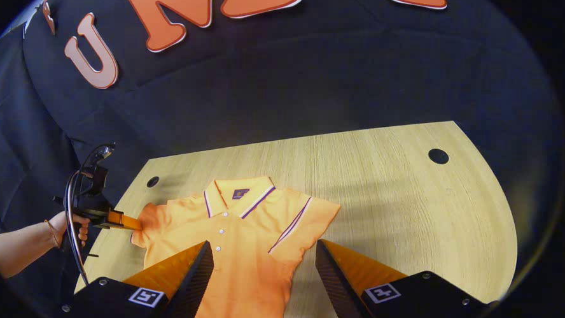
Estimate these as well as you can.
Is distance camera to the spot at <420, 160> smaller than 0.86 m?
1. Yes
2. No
1. Yes
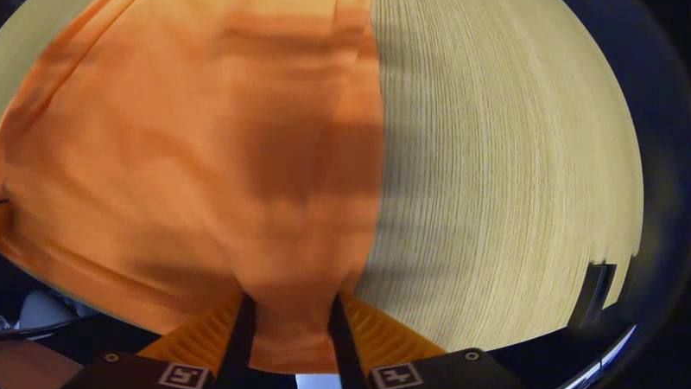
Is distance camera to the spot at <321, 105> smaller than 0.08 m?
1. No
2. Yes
1. No
